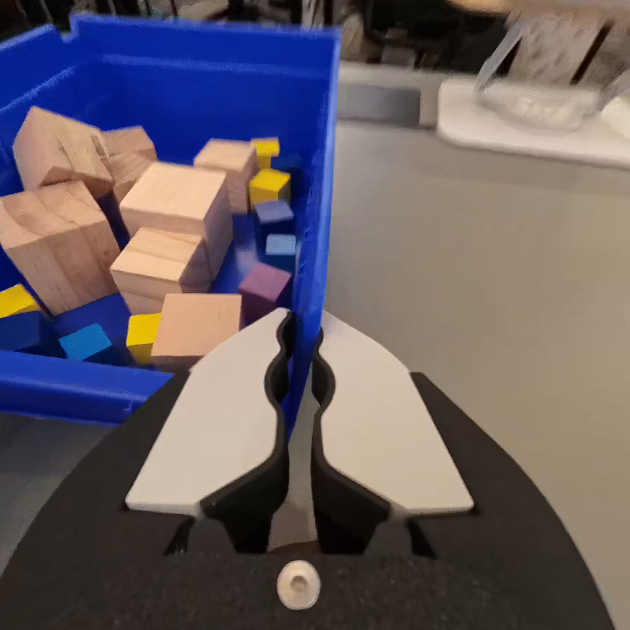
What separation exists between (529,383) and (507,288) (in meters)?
0.078

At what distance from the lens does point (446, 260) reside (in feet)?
0.910

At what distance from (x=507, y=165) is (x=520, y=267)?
15.1 cm

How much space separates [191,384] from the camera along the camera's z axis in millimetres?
88

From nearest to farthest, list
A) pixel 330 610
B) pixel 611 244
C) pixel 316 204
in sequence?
pixel 330 610 → pixel 316 204 → pixel 611 244

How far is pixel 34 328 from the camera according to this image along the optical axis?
0.177m

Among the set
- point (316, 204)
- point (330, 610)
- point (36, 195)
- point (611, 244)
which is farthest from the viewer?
point (611, 244)

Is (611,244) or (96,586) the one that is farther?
(611,244)

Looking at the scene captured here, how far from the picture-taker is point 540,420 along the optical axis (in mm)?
195

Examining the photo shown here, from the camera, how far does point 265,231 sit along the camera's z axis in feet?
0.836

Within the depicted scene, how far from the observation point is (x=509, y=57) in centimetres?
208.6

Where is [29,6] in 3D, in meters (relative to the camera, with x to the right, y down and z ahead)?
(-0.716, -0.761, 0.918)

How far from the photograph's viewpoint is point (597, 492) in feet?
0.563

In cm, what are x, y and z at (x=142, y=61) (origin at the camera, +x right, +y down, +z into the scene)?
(-14.0, -20.2, 29.7)

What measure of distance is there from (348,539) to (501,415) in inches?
4.33

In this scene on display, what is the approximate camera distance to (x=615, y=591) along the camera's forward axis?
14.6 centimetres

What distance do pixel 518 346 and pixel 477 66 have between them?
1441 millimetres

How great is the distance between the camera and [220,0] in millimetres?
3325

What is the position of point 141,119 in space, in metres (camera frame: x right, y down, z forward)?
(-0.156, -0.173, 0.325)

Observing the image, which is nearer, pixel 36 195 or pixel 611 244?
pixel 36 195

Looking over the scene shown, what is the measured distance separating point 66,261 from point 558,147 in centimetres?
45.6

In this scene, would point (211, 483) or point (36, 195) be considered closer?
point (211, 483)

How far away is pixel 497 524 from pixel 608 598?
15.0cm
